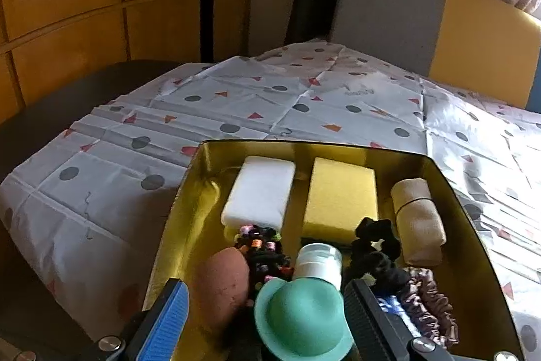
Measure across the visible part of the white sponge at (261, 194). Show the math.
Real span ≈ 5.9 cm
Opposite edges: (231, 188), (288, 201)
Span in pixels = √((288 - 231)² + (201 - 188)²) = 58 px
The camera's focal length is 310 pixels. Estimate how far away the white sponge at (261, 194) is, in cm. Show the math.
Distance = focal length · real span / span in pixels = 310 · 5.9 / 58 = 31.5 cm
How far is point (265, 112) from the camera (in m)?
0.496
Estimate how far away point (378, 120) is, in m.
0.499
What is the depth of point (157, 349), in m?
0.081
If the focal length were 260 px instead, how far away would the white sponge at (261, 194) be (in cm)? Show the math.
Distance = focal length · real span / span in pixels = 260 · 5.9 / 58 = 26.4 cm
